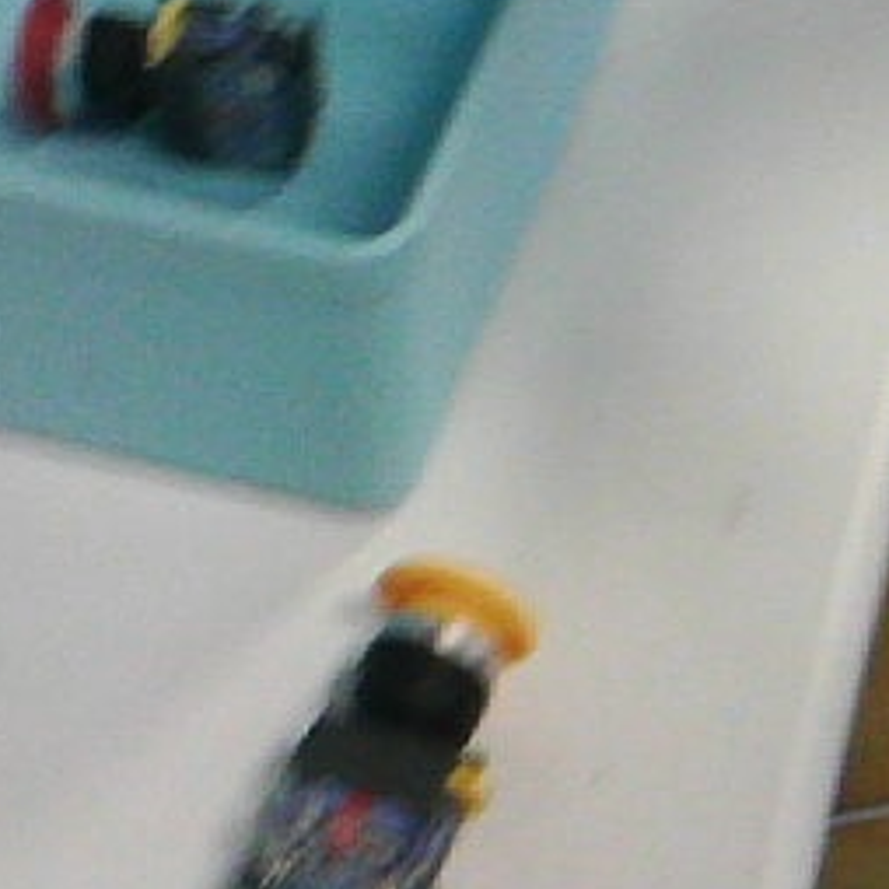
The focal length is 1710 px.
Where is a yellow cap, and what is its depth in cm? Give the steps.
Location: (428, 586)
Opposite edges: (387, 570), (538, 634)
Size in the image = sqrt((538 - 387)**2 + (634 - 570)**2) = 164 px
Real size ~ 3.5 cm
Depth = focal length * real size / size in the image = 1710 * 3.5 / 164 = 36.5 cm
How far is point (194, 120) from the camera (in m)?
0.46
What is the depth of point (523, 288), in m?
0.45
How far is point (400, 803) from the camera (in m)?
0.34
